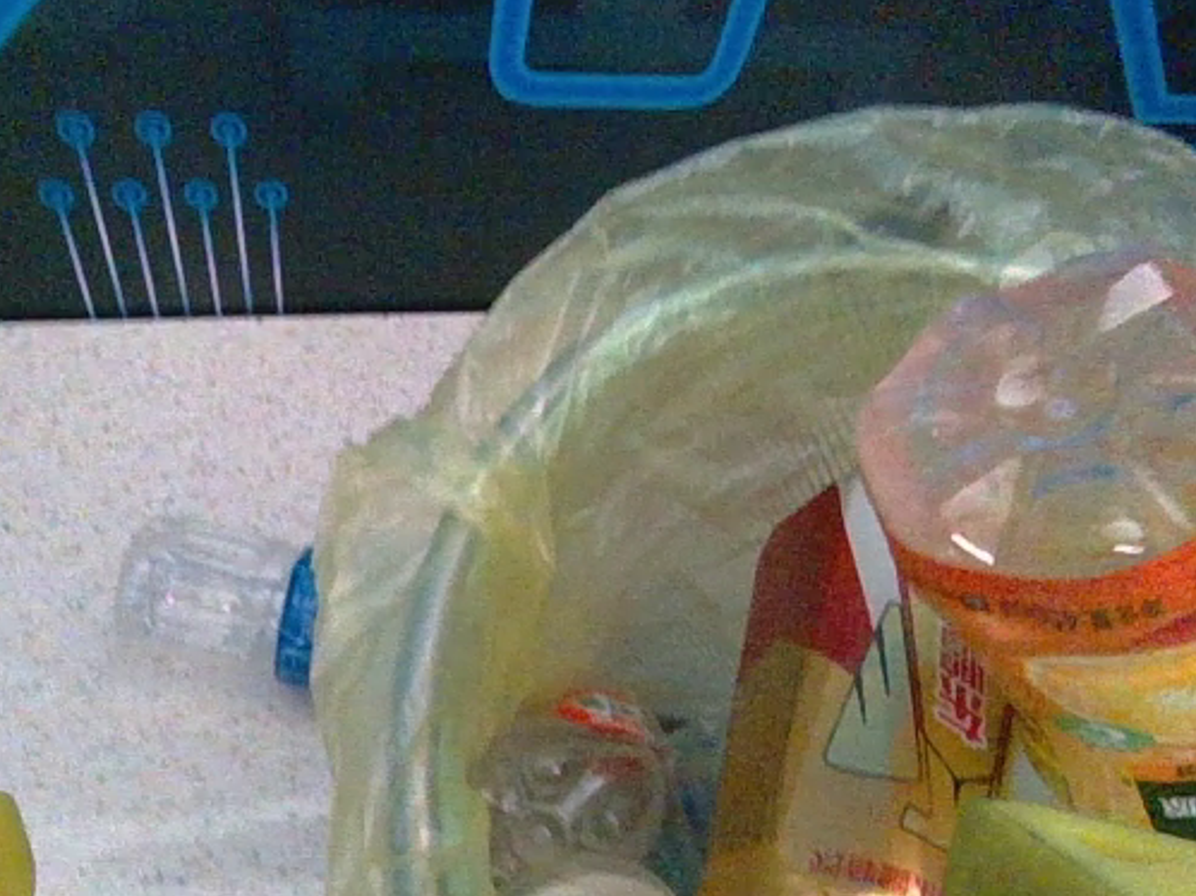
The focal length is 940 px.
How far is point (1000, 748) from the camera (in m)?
0.218
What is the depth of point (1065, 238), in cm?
21.4
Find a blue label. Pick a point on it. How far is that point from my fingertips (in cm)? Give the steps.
Where the fingertips would meet: at (484, 844), depth: about 9.3 cm
Blue label: at (293, 640), depth: about 39.8 cm
Ahead = object depth - fingertip depth = 39.8 - 9.3 = 30.5 cm
Right of the fingertips: about -7.7 cm
Down from the fingertips: about 2.5 cm
Distance = sqrt(ahead^2 + right^2 + down^2) = sqrt(30.5^2 + (-7.7)^2 + 2.5^2) = 31.6 cm
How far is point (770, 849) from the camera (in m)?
0.207
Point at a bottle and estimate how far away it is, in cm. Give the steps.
Position in the image: (202, 588)
Edges: (207, 649), (239, 536)
Span in the image = sqrt((239 - 207)^2 + (649 - 536)^2) = 117 px
True span: about 5.1 cm
Depth = focal length * true span / span in the image = 940 * 5.1 / 117 = 41.0 cm
